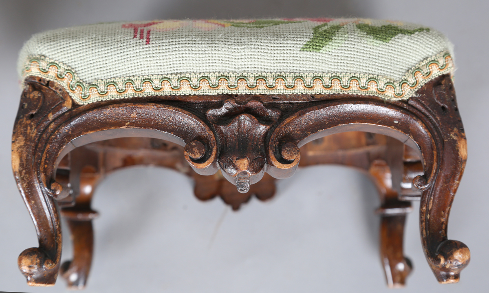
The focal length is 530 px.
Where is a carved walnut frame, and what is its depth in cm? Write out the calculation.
Pixel: (234, 154)
Opposite edges: (12, 158), (464, 154)
Size in the image = √((464 − 12)² + (158 − 154)²) = 452 px
Actual size ≈ 30.6 cm
Distance from the camera = focal length × actual size ÷ size in the image = 530 × 30.6 ÷ 452 = 35.9 cm
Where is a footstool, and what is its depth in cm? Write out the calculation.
Pixel: (237, 121)
Opposite edges: (15, 121), (460, 121)
Size in the image = 460 − 15 = 445 px
Actual size ≈ 30.2 cm
Distance from the camera = focal length × actual size ÷ size in the image = 530 × 30.2 ÷ 445 = 36.0 cm
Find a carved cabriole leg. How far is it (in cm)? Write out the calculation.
Pixel: (409, 128)
Opposite edges: (313, 106), (469, 253)
Size in the image = √((469 − 313)² + (253 − 106)²) = 214 px
Actual size ≈ 14.5 cm
Distance from the camera = focal length × actual size ÷ size in the image = 530 × 14.5 ÷ 214 = 35.9 cm
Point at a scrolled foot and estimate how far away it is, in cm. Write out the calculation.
Pixel: (450, 261)
Opposite edges: (440, 283), (459, 241)
Size in the image = √((459 − 440)² + (283 − 241)²) = 46 px
Actual size ≈ 3.0 cm
Distance from the camera = focal length × actual size ÷ size in the image = 530 × 3.0 ÷ 46 = 34.6 cm
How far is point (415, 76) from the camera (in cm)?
35.7
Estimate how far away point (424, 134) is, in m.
0.36
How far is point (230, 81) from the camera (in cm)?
35.3
